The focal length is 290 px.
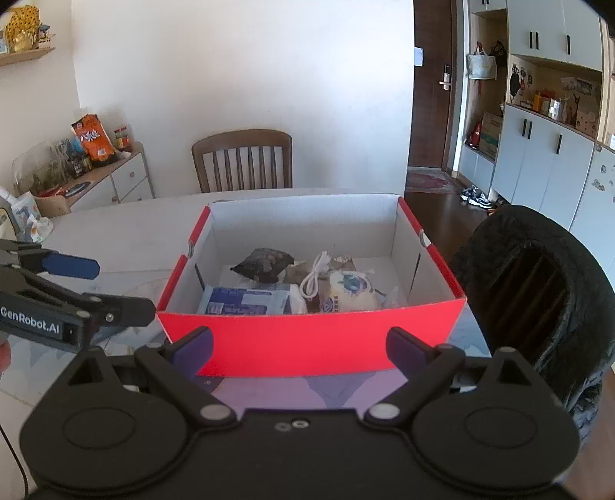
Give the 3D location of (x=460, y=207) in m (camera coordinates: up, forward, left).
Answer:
(0.482, 2.217, -1.400)

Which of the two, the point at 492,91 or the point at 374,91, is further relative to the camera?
the point at 492,91

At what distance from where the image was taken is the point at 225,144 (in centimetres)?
115.7

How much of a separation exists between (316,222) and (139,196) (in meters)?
1.139

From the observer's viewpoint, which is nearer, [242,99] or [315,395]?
[315,395]

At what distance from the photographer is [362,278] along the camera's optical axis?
0.306 meters

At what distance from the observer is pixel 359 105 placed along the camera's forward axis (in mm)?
1110

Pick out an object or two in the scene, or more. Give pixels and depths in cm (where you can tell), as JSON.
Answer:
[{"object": "pale marble-look table", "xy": [127, 230], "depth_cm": 56.5}, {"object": "dark snack pouch", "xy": [265, 264], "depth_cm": 32.1}, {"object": "blue tissue pack", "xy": [246, 300], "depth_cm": 28.5}, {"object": "yellow wrapped bun", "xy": [352, 292], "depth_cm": 28.2}, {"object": "coiled white cable", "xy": [315, 277]}]

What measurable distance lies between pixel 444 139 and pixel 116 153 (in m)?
3.064

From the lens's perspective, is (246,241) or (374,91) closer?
(246,241)

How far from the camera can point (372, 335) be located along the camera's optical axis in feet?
0.790

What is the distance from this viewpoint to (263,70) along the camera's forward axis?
100.5 centimetres

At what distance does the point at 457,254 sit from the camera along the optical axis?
2.351 feet

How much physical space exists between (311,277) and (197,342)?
0.217 metres

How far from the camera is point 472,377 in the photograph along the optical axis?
2.91 inches

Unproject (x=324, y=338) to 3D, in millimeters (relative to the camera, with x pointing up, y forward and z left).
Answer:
(-65, 240, -19)

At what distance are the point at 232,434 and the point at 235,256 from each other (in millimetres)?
400

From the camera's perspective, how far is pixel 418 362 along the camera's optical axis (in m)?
0.093
